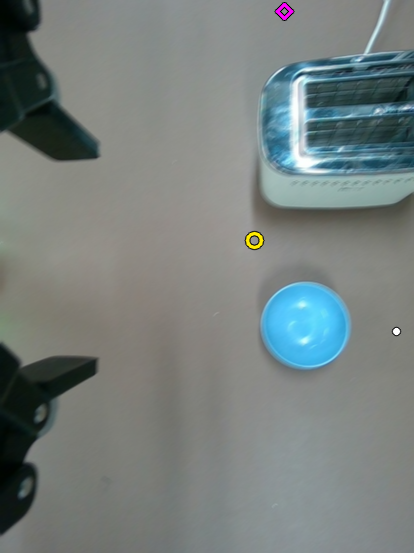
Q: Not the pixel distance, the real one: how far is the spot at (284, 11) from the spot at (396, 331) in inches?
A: 24.1 inches
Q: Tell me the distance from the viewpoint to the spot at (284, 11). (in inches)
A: 24.3 inches
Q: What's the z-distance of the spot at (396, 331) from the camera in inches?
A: 21.9 inches
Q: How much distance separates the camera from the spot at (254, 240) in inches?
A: 23.7 inches
